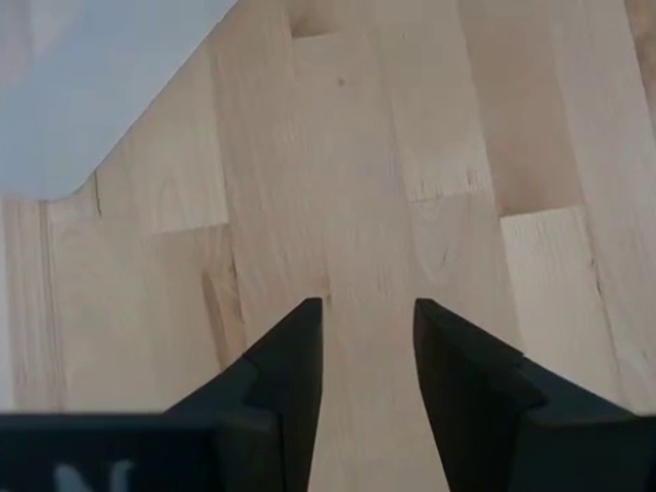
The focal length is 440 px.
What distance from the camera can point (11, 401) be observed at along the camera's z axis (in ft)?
0.738

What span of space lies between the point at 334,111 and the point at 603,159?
149 millimetres

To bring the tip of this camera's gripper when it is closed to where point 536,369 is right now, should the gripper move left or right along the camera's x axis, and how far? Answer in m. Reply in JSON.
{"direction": "right", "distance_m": 0.022}

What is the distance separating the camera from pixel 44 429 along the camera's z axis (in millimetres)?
34

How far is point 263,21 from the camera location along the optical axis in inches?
9.76

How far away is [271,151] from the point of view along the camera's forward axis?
9.44 inches

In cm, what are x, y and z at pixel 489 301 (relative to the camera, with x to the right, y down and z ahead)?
(8.4, 2.9, 23.0)

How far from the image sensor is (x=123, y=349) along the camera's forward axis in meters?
0.228

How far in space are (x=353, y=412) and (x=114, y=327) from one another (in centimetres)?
13.1

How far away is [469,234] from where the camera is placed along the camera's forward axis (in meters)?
0.234

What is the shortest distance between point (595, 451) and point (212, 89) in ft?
0.796

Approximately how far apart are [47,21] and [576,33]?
0.297m

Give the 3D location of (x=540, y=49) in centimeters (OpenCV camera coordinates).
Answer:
(11.9, -11.0, 24.6)

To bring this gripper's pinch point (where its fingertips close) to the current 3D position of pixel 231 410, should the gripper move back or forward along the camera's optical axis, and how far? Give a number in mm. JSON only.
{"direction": "back", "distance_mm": 52}

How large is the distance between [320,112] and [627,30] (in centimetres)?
18.0

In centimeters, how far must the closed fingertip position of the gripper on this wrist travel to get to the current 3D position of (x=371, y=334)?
12.3

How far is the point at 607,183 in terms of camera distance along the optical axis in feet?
0.777

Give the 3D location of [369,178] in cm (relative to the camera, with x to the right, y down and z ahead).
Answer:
(2.2, -3.6, 23.8)

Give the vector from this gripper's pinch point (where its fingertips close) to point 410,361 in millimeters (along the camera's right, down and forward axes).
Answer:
(31, 40, 117)

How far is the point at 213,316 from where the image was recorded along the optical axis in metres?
0.230

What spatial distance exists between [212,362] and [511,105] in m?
0.211

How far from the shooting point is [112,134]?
0.231 meters
